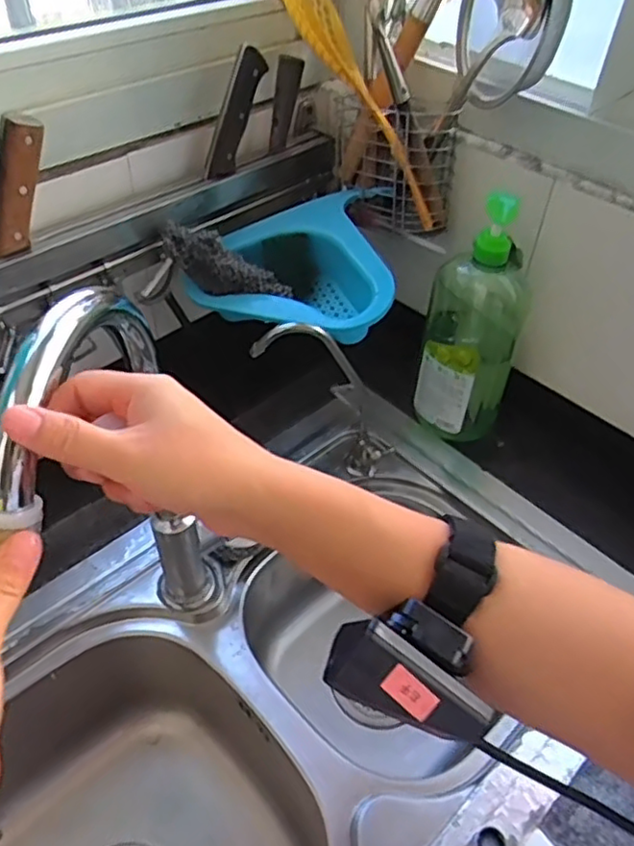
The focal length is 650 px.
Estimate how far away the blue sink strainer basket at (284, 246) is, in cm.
71.6
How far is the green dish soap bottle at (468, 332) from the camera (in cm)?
71.5
